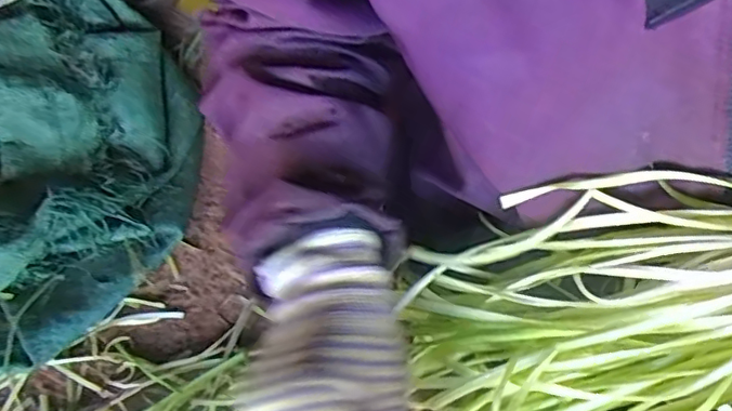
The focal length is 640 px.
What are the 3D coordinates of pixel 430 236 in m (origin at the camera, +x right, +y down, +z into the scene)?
(0.044, 0.020, 0.412)

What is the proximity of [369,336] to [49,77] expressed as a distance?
587 mm

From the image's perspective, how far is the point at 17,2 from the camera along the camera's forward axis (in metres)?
0.809

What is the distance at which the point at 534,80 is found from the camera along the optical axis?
0.934 ft

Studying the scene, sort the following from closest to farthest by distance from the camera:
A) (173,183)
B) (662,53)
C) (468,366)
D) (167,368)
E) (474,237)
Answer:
(662,53)
(468,366)
(474,237)
(167,368)
(173,183)

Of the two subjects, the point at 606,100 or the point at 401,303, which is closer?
the point at 606,100

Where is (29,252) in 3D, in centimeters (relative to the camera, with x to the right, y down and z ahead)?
(-31.2, 5.1, 68.3)

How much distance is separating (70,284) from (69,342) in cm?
5.7

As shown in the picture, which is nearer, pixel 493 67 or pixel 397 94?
pixel 493 67

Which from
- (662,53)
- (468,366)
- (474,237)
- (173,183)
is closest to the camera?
(662,53)

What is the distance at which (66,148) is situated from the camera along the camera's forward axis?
2.530 ft

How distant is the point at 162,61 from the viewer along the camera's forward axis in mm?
819

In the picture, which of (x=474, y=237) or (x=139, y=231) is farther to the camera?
(x=139, y=231)

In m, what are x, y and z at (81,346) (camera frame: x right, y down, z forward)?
(-0.271, 0.143, 0.679)

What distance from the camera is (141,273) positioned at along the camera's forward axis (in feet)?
2.317

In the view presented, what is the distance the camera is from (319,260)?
33.0 centimetres

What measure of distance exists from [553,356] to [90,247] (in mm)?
541

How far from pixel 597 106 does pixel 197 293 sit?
1.695ft

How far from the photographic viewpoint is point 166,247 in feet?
2.359

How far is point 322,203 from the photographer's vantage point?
33.1 cm

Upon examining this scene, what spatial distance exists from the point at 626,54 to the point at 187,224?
555mm

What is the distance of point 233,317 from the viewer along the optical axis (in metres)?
0.682

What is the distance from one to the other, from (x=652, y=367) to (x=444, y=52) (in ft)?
0.608
